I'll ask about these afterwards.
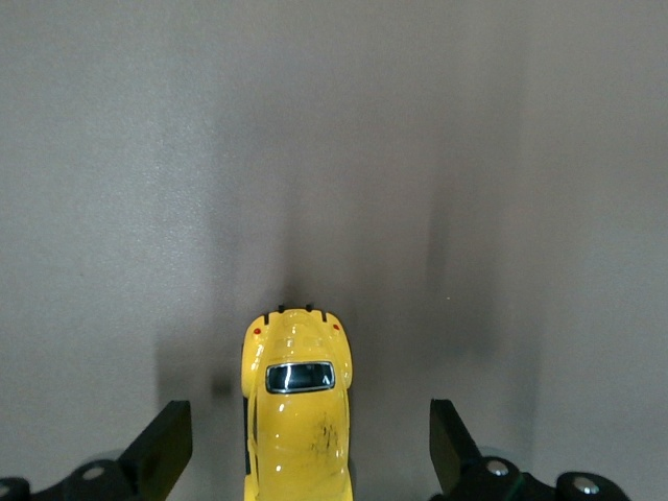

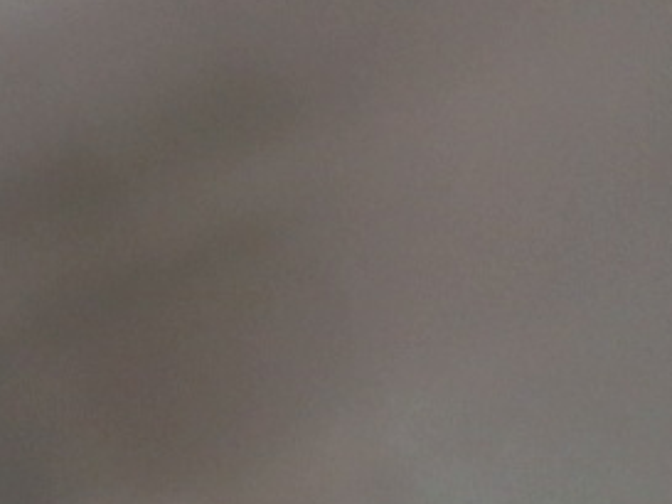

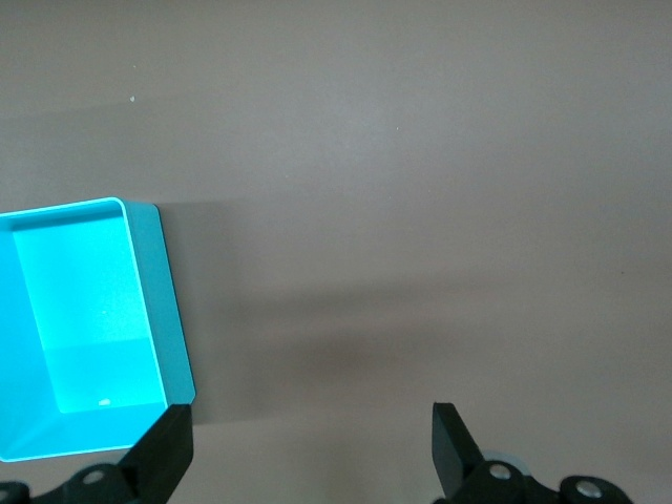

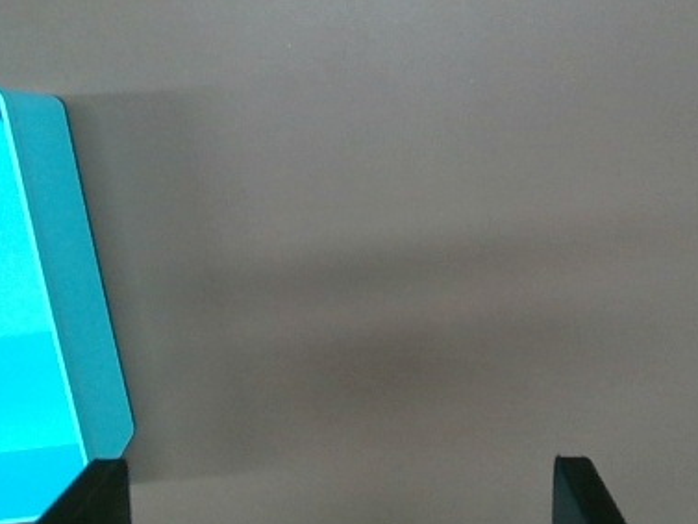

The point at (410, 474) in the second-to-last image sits 0.63 m from the camera.
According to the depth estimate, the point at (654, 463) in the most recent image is 0.62 m from the camera.
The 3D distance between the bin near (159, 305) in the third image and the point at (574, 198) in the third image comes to 0.58 m.
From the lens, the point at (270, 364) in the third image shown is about 0.61 m away.
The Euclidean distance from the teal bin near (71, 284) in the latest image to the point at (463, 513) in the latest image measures 0.38 m.
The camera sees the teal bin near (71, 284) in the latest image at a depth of 0.56 m.
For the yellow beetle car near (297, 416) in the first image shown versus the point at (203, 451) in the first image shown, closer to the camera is the yellow beetle car near (297, 416) in the first image shown.
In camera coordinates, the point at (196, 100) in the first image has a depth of 0.17 m.
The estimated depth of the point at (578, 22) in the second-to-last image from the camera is 0.52 m.
